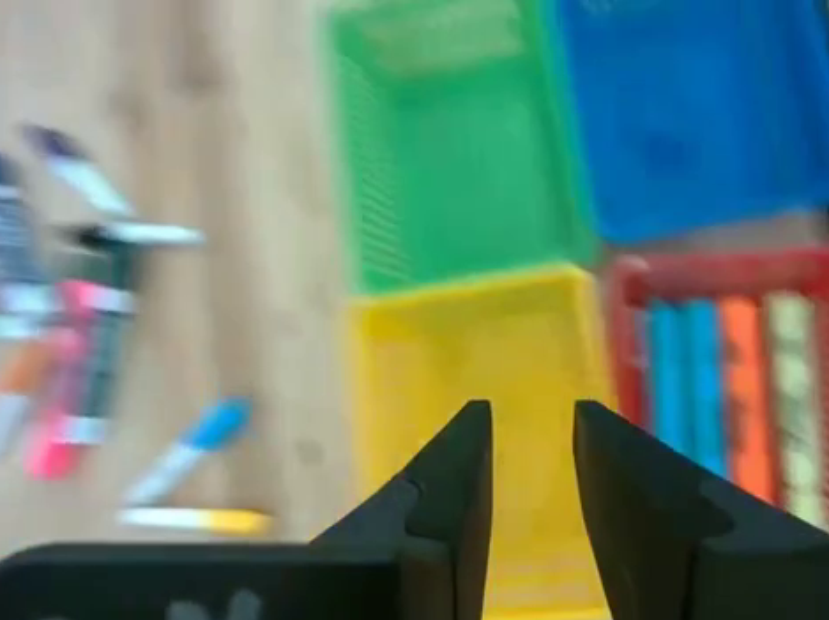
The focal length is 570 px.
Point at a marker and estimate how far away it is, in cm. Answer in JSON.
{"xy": [221, 424], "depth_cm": 33.5}
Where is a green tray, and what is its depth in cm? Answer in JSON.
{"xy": [465, 195], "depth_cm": 32.9}
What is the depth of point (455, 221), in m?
0.329
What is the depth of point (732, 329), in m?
0.283
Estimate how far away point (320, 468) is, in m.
0.326
